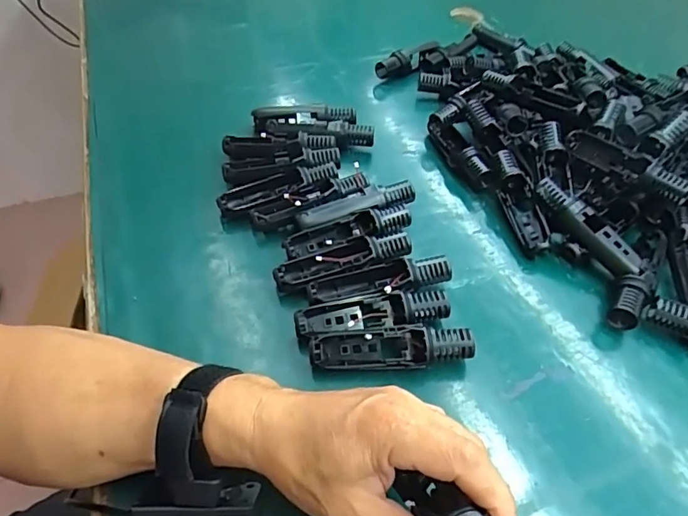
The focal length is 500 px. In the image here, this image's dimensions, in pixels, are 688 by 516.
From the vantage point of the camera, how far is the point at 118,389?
293mm

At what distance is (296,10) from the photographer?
1.271 metres

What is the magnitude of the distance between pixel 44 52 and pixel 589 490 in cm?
152.0

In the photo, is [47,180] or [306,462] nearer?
[306,462]

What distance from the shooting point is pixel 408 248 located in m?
0.443

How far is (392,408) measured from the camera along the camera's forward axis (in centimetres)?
25.0

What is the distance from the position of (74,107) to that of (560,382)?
1.485m

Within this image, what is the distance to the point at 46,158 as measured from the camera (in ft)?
5.043

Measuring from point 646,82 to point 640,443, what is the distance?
1.702 feet

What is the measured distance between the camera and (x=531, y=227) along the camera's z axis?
1.585ft

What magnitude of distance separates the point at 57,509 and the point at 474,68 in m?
0.679

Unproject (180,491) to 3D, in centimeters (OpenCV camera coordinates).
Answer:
(-9.2, 13.1, 27.9)

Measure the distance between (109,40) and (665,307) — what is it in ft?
4.098

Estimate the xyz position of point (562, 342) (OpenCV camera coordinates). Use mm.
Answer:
(176, 68, 400)

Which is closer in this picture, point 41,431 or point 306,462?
point 306,462

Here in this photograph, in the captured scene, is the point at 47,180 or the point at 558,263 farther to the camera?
the point at 47,180

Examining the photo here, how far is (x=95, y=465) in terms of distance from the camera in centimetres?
29.1

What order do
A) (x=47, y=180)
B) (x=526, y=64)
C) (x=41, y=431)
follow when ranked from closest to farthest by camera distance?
(x=41, y=431) < (x=526, y=64) < (x=47, y=180)

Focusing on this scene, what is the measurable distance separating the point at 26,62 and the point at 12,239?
585 mm

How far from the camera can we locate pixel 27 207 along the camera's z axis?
1.604 m

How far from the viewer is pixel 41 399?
28.6cm

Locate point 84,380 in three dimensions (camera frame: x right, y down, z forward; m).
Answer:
(-0.155, 0.073, 0.296)

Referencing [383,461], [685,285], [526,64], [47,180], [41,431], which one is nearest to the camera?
[383,461]
